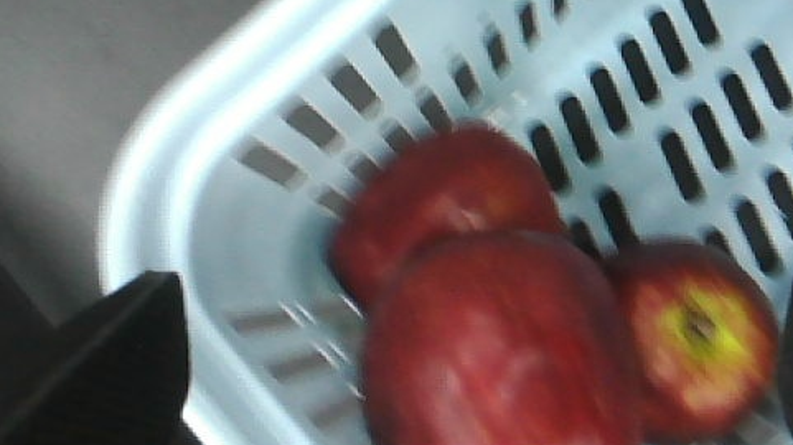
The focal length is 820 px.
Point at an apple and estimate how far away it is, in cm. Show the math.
Pixel: (500, 363)
Edge pixels: (365, 396), (638, 384)
Size in the image = √((638 − 365)² + (396 − 384)²) = 273 px
True size ≈ 7.5 cm
Distance from the camera = focal length × true size ÷ size in the image = 820 × 7.5 ÷ 273 = 22.5 cm
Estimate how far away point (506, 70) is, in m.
0.309
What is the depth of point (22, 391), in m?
0.083
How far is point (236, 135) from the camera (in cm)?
21.2
